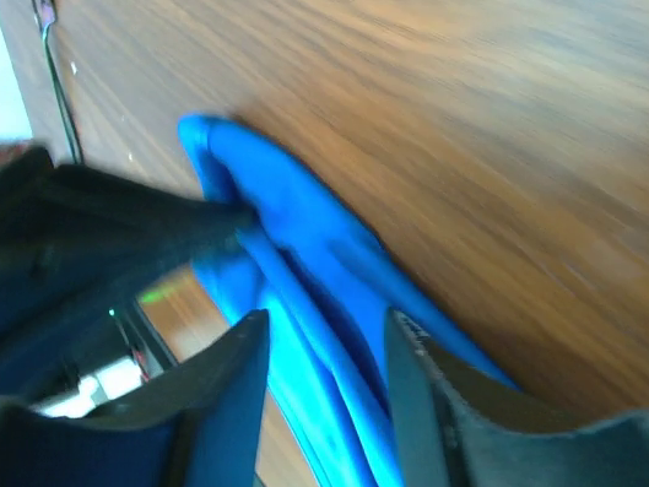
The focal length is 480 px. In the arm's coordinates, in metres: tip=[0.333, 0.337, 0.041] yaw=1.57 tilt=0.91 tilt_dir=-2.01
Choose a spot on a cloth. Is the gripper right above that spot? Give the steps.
Cloth: at (311, 265)
Going straight down, the gripper lands at: (356, 302)
Gap right in the image ≈ -0.024 m
Gap up in the image ≈ 0.002 m
Image right, in the arm's axes = (cos(yaw), sin(yaw)) = (cos(1.57), sin(1.57)) = (0.001, 1.000)
Image up, in the arm's axes = (-sin(yaw), cos(yaw)) = (-1.000, 0.001)
Move = gap right × image right + gap up × image up = -0.024 × (0.001, 1.000) + 0.002 × (-1.000, 0.001) = (-0.002, -0.024) m
Target = tip + move = (0.333, 0.337) + (-0.002, -0.024) = (0.331, 0.313) m
Distance to move = √((-0.002)² + (-0.024)²) = 0.024 m
Lined up (within 0.02 m)? 0.024 ≥ 0.02, so no
